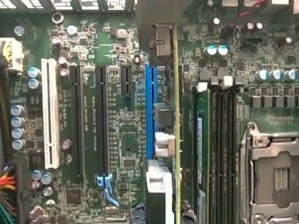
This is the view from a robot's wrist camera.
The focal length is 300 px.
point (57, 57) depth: 24.8 cm
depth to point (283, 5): 23.9 cm
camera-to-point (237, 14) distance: 25.9 cm
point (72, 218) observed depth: 25.1 cm
